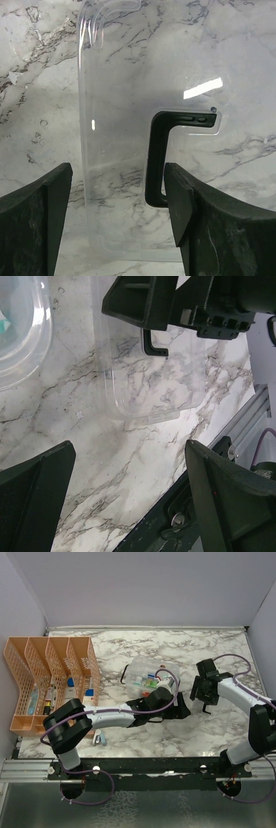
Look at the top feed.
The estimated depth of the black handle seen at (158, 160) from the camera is 18 cm.
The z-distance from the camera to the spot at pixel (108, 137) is 17 cm.
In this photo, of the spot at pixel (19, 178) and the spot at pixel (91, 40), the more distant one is the spot at pixel (19, 178).
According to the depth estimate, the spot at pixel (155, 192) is 19 cm from the camera.
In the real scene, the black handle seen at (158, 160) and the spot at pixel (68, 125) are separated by 7 cm, point to point.
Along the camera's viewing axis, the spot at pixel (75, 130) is 17 cm out.
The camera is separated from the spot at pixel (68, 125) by 17 cm.
